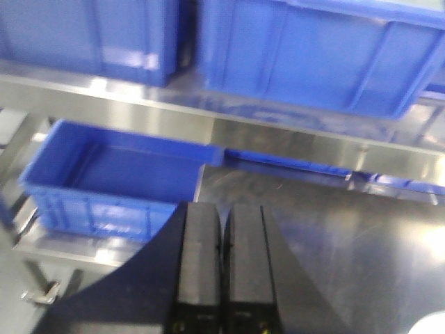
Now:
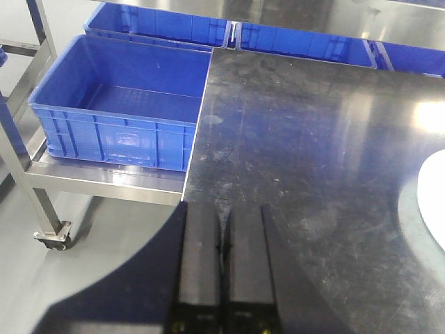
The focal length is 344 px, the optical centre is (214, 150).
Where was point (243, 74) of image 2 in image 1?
[231, 201]
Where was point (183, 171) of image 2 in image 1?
hidden
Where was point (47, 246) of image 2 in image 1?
[34, 306]
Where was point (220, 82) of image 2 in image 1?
hidden
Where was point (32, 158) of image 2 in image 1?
[22, 231]
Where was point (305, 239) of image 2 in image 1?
out of view
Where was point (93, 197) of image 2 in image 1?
hidden
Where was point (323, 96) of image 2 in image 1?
[310, 231]
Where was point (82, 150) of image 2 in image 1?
[72, 223]
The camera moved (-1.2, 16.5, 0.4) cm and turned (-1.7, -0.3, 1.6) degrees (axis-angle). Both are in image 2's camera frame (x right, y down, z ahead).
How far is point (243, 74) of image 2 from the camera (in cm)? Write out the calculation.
In image 1: (231, 201)
Lens distortion: small
Without the rotation = (231, 201) rotated by (1.7, 0.3, -1.6) degrees = (234, 190)
Disparity in y = 190 - 74 = 116 px
Pixels from centre = 190 - 150 = 40 px
Depth = (focal length * move down - pixels from centre * move ahead) / disparity = (344 * 16.5 - 40 * 0.4) / 116 = (5676 - 16) / 116 = 5660 / 116 = 48.8 cm
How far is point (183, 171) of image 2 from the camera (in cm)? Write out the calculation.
In image 1: hidden, so can't triangulate
Depth: about 87.9 cm
